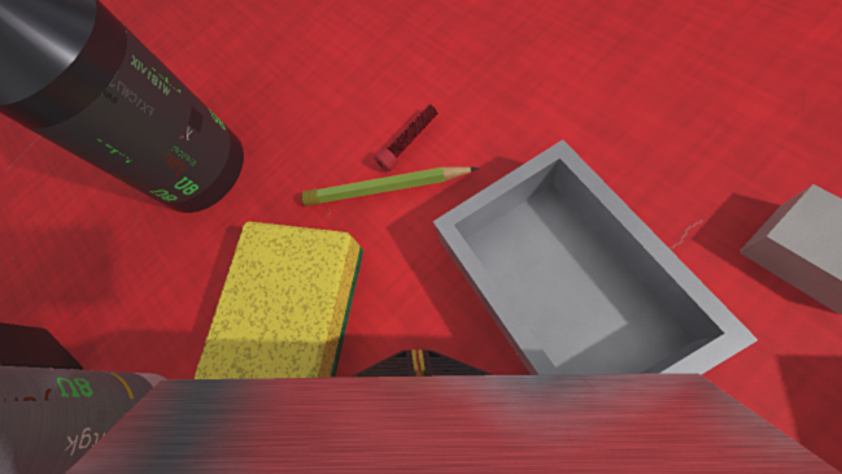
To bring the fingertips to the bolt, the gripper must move 0.1 in to the left, 3.6 in up and 3.0 in forward.
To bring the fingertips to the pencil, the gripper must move 0.6 in to the left, 2.6 in up and 2.6 in forward.
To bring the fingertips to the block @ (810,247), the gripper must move 5.8 in to the right, 1.9 in up and 0.3 in back.
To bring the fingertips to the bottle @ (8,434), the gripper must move 5.5 in to the left, 0.4 in down and 1.5 in back.
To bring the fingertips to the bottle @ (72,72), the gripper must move 5.4 in to the left, 4.5 in up and 0.5 in forward.
